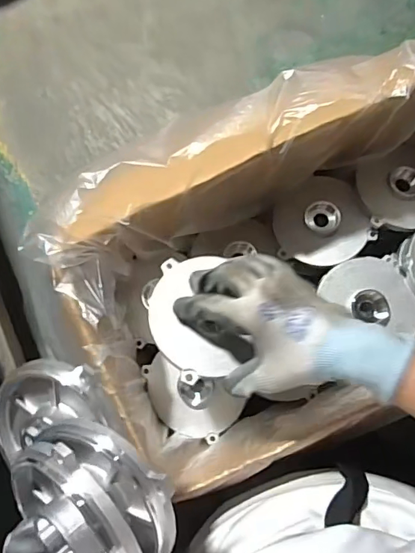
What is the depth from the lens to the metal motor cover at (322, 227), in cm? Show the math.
Edge pixels: (272, 223), (371, 223)
True size across the line of sight ≈ 11.8 cm
Size in the image = 371 - 272 = 99 px
Focal length ≈ 480 px
Distance from the camera = focal length × true size / size in the image = 480 × 11.8 / 99 = 57.2 cm
